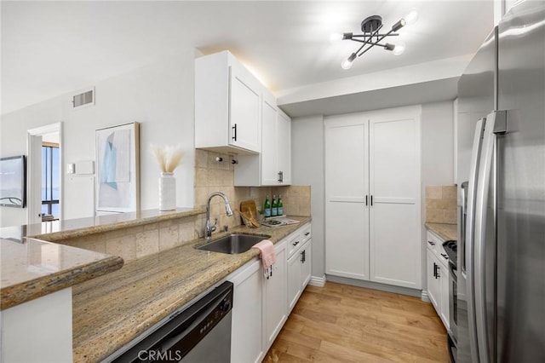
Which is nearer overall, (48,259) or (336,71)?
(48,259)

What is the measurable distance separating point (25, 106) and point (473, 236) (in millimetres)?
4854

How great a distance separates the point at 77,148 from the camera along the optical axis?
2.46 meters

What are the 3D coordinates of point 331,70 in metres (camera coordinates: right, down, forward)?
(0.58, -1.09, 2.12)

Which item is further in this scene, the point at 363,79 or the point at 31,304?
the point at 363,79

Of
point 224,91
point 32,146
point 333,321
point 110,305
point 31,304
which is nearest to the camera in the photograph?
point 31,304

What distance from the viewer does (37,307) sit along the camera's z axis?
15.0 inches

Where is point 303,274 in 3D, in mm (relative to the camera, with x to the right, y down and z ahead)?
(364, 1091, 2518)

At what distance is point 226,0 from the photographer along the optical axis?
52.2 inches

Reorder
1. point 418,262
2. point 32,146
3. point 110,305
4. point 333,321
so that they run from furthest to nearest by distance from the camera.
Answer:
1. point 32,146
2. point 418,262
3. point 333,321
4. point 110,305

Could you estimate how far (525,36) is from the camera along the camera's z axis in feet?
1.82

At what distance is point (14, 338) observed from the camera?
35 cm

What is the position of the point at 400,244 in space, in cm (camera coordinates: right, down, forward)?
(152, 74, 256)

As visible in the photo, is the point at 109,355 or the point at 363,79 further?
the point at 363,79

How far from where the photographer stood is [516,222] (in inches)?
22.2

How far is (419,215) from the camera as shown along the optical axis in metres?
2.49

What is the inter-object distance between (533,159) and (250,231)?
1794 millimetres

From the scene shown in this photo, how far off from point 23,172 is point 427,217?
530cm

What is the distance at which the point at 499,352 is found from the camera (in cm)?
61

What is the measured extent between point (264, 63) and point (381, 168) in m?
1.81

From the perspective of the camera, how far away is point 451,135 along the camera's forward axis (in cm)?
237

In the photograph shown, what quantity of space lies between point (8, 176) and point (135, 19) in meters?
3.58

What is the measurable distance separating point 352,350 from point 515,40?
209 cm
